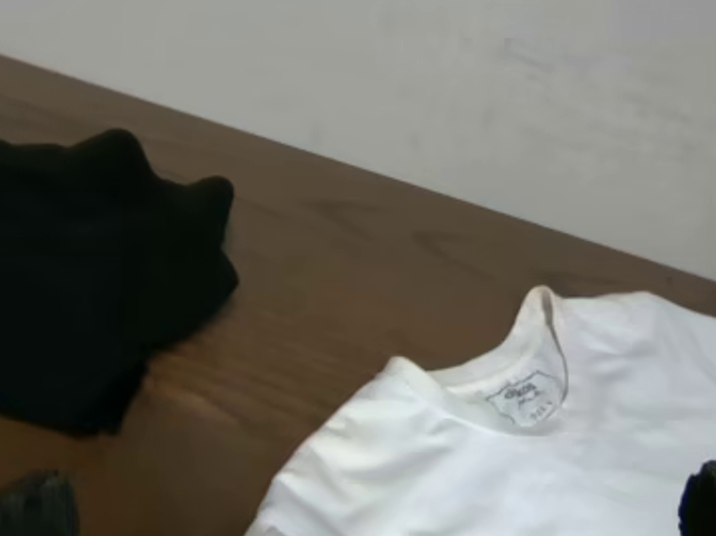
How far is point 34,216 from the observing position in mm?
337

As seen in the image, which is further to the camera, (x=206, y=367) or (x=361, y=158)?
(x=361, y=158)

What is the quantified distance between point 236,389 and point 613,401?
233 mm

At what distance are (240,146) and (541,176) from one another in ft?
0.912

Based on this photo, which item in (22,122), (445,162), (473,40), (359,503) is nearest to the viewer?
(359,503)

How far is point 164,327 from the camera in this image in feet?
1.079

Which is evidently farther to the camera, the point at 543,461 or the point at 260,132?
the point at 260,132

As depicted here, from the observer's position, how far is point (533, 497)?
31.5 centimetres

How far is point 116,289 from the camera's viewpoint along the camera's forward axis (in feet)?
1.041

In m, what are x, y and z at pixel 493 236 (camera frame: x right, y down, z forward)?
(0.121, -0.028, 0.572)

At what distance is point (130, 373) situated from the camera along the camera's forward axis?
0.304 meters

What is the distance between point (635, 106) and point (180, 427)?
18.50 inches

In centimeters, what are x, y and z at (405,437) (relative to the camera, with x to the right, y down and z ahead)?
(2.4, 8.5, 32.2)

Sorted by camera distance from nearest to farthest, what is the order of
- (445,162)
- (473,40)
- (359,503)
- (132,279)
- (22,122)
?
(359,503) → (132,279) → (22,122) → (473,40) → (445,162)

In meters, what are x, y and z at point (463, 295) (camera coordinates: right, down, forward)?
(0.078, 0.020, 0.472)

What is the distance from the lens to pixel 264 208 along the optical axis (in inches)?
19.53

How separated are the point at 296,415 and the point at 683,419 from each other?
0.252 meters

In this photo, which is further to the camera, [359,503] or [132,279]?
[132,279]

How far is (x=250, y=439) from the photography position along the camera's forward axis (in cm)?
30.9

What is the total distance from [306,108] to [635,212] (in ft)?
1.074

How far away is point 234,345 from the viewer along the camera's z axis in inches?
14.19

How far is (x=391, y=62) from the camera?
56.2cm

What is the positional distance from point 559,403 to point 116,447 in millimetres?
246
